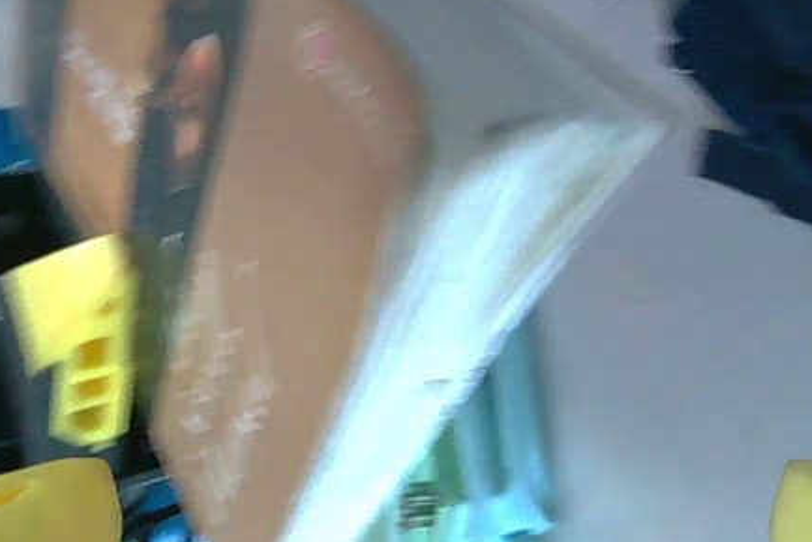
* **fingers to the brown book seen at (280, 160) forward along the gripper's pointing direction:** 53 millimetres
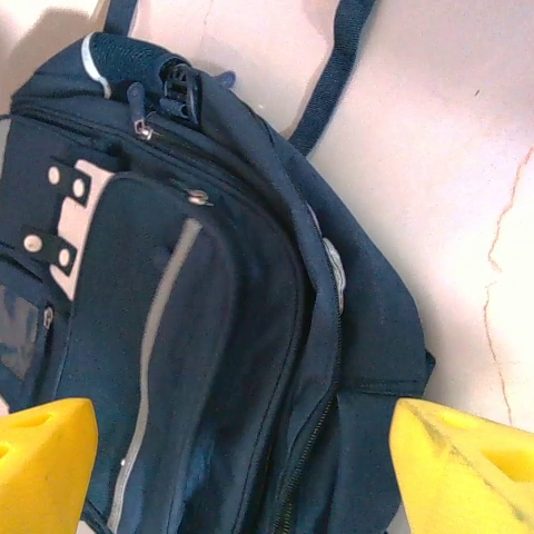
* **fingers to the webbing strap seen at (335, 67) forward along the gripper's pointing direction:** 237 millimetres
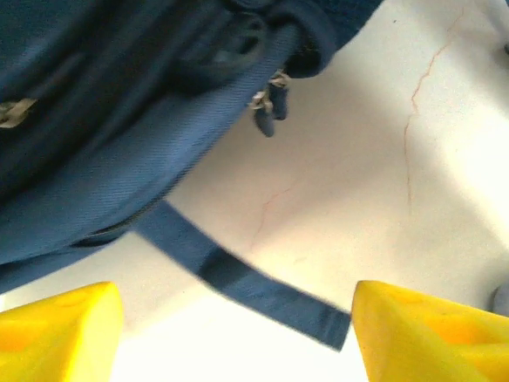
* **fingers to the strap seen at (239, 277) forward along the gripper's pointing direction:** 91 millimetres
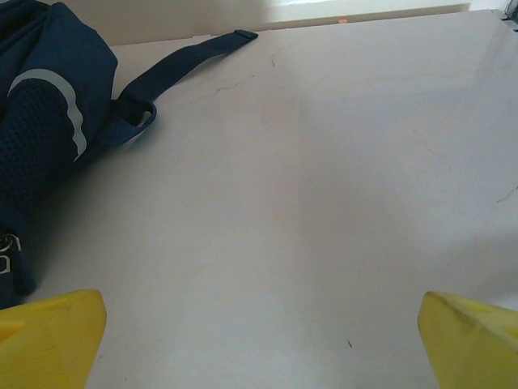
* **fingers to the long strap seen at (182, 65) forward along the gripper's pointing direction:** 267 millimetres
